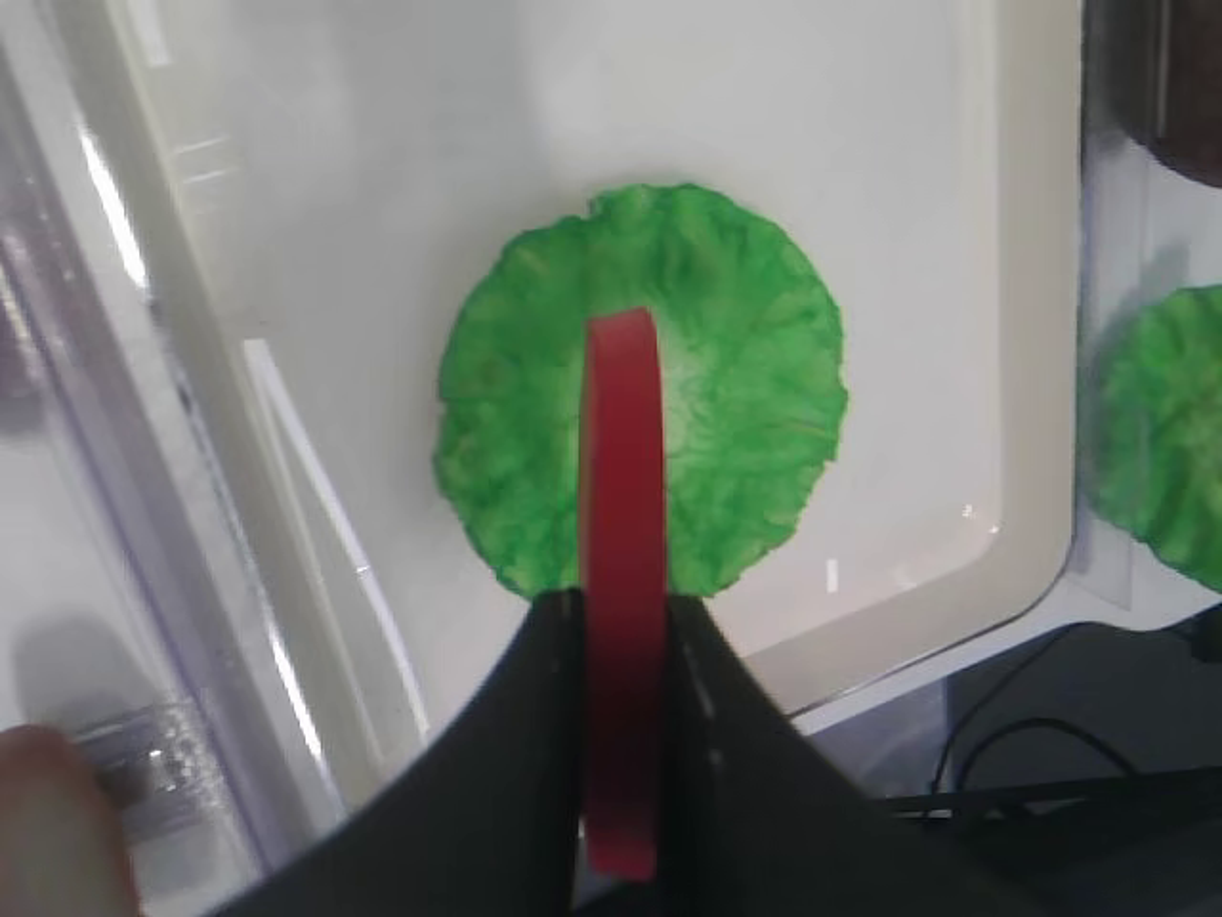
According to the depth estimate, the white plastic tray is 0.228 m from the camera.
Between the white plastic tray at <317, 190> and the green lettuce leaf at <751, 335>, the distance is 0.118 m.
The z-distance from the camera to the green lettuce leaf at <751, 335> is 0.257 m.
